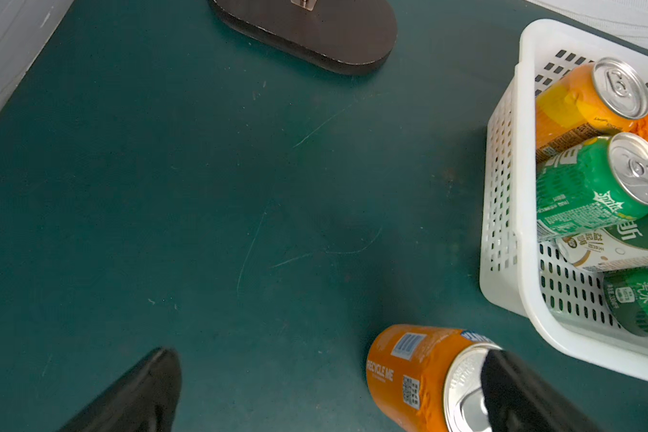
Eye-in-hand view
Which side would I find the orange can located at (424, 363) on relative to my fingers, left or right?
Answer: right
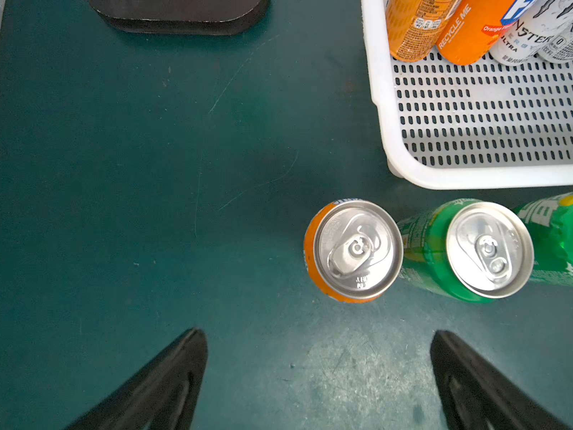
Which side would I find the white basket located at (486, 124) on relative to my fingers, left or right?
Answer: right
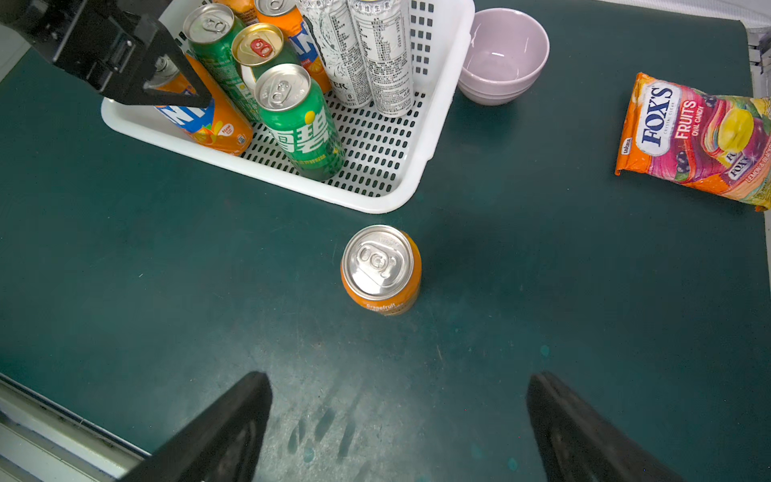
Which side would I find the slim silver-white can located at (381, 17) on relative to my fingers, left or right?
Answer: left
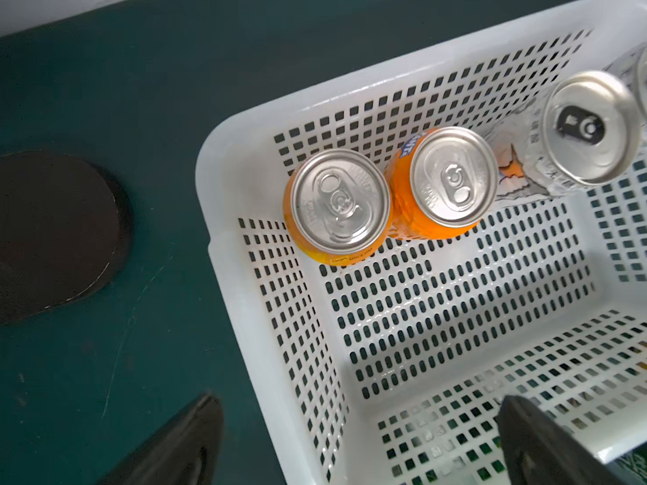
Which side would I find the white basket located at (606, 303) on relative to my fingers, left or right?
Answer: right
